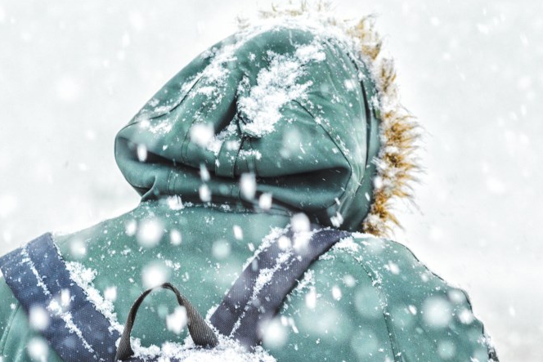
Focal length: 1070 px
> Find the distance between the jacket hood and the camera.
A. 40.4 in
B. 130.1 in
C. 72.5 in
A
> Estimate how far the spot at column 214, row 247 lies from the jacket hood @ column 280, row 124 in the physical scene.
A. 5.6 in
B. 3.7 in
A
> Say how far the spot at column 140, row 154 is from the spot at column 104, row 306.
A. 15.2 in
B. 58.8 in
C. 29.9 in
D. 7.8 in
D
